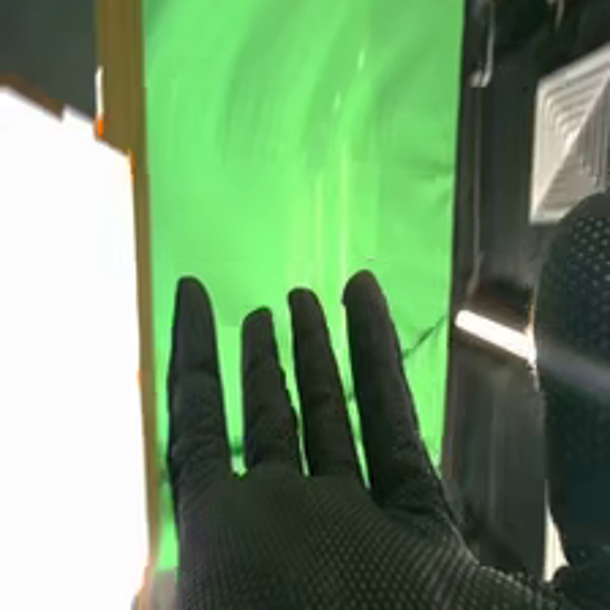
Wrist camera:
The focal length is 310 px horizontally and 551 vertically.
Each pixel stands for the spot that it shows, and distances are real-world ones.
distance from the point at <450, 88> to the point at <415, 126> is roughly 20 centimetres
Judging by eye, the point at <379, 156> is 141 centimetres from the camera.
Of the two, the point at <450, 88> and the point at <178, 249>, the one nearest the camera is the point at <178, 249>.
The distance between the lens and the point at <415, 126> is 142 centimetres.
From where the picture was taken, the point at <287, 265> is about 131 centimetres away.
distance from the point at <178, 249> to the point at <379, 156> is roughly 90 centimetres
Judging by eye, the point at <336, 63> is 131 centimetres from the camera.
